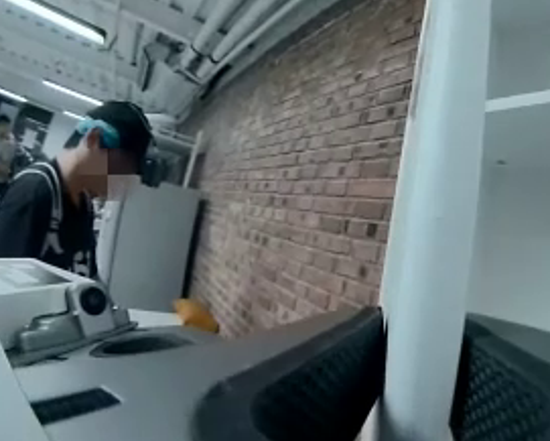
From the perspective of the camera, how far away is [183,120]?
4250 millimetres

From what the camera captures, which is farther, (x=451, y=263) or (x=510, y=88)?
(x=510, y=88)

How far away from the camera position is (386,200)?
0.794 metres

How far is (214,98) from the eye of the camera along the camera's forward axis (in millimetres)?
3164

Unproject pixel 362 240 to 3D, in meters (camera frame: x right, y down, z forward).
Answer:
(0.240, 0.063, 0.862)

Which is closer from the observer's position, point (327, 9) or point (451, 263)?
point (451, 263)

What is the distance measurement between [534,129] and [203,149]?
2.858 meters

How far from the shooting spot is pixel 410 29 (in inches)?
31.86

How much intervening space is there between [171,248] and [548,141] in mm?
2290

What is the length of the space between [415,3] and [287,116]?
0.808 metres

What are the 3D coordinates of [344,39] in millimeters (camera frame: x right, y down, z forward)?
(248, -775, 1172)

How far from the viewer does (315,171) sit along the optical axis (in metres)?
1.143

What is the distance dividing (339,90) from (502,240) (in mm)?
886

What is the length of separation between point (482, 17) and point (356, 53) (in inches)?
45.94

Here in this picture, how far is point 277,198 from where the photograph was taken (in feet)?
4.534

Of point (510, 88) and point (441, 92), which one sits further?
point (510, 88)

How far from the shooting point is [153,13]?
8.080 feet

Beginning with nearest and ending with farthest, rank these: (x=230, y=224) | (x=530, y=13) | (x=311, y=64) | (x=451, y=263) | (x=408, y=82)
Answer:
(x=451, y=263)
(x=530, y=13)
(x=408, y=82)
(x=311, y=64)
(x=230, y=224)

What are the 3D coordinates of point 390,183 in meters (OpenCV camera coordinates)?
(0.305, -0.093, 0.789)

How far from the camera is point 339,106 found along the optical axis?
107.9 centimetres

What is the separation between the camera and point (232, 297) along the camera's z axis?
165.9 centimetres

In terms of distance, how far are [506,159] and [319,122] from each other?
0.886m

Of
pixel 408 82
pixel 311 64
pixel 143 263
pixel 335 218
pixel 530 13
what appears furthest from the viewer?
pixel 143 263
